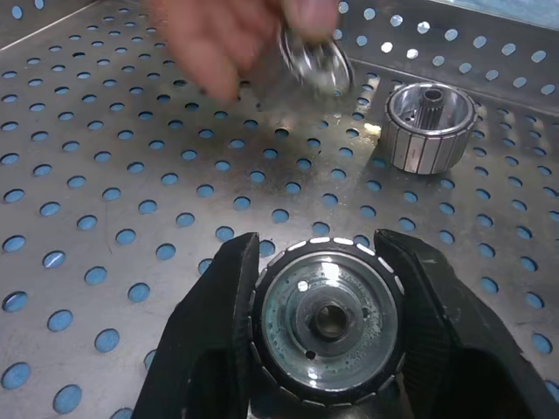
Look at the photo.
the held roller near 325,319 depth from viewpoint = 0.079m
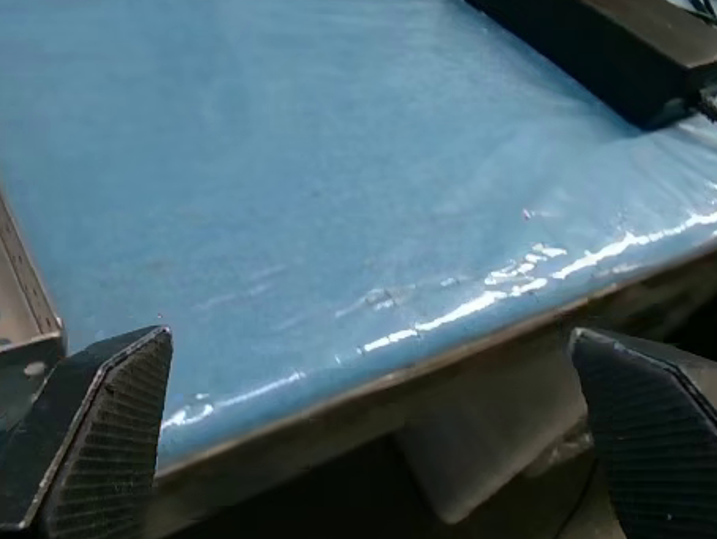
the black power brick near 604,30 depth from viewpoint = 0.425m
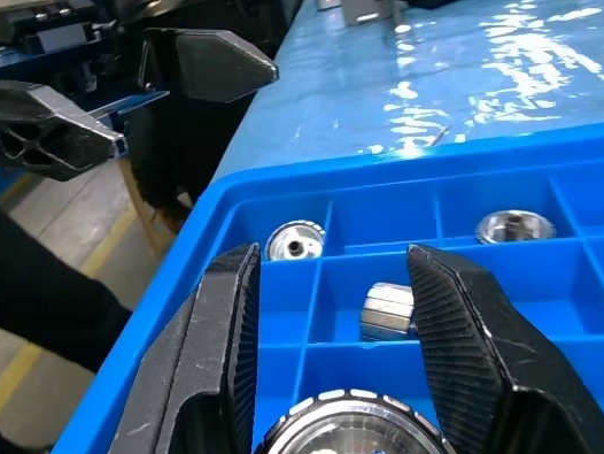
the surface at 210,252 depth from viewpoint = 0.225m
